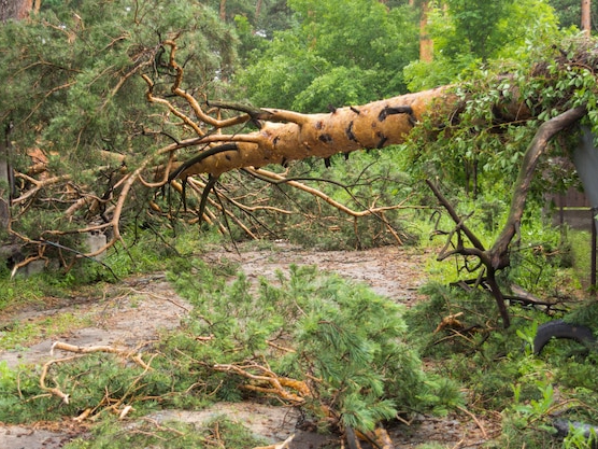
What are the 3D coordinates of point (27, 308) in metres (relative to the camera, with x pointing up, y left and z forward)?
(-0.95, 3.07, 9.10)

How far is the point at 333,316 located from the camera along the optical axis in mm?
4368

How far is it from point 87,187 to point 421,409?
269 inches

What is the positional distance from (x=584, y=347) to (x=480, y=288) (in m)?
1.73

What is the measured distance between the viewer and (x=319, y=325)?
434cm

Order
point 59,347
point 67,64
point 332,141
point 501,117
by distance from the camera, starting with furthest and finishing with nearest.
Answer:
1. point 67,64
2. point 332,141
3. point 501,117
4. point 59,347

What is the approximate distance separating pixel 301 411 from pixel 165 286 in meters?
5.84

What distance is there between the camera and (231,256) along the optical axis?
13168mm

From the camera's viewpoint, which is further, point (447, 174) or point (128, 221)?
point (128, 221)

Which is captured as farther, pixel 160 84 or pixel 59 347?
pixel 160 84

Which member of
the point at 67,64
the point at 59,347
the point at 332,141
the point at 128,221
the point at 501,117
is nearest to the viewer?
the point at 59,347

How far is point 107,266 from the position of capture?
395 inches

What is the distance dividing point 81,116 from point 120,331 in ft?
7.68

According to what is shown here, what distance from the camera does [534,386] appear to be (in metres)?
5.15

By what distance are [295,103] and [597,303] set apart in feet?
67.2

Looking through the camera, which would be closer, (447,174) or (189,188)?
(447,174)

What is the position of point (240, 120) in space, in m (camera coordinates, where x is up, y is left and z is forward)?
(1.19, 0.67, 9.21)

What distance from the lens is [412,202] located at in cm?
1169

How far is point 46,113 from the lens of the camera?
10.0 m

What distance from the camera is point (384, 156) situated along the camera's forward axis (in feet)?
65.6

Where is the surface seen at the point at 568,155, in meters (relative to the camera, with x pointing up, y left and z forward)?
(0.52, -2.05, 6.15)

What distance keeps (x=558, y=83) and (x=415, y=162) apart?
168cm

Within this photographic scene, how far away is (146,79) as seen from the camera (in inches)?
358
